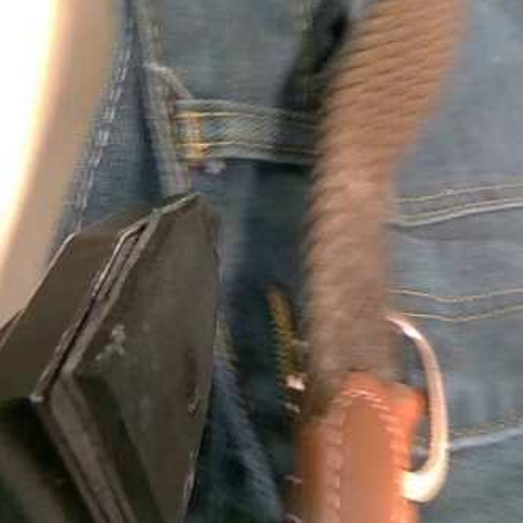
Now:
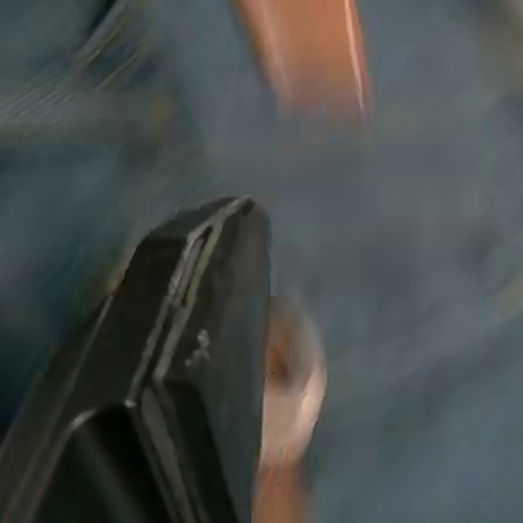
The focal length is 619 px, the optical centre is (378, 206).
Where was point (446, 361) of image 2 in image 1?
out of view
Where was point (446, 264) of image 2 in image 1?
out of view
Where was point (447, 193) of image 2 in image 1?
out of view
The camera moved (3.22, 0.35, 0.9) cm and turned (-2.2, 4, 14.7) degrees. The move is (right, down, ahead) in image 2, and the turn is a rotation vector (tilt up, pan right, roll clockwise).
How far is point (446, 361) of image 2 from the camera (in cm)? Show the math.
Same point in image 1: out of view, so can't triangulate
Depth by eye ≈ 17.3 cm
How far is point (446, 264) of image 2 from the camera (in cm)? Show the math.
Same point in image 1: out of view, so can't triangulate
Depth by eye ≈ 19.6 cm
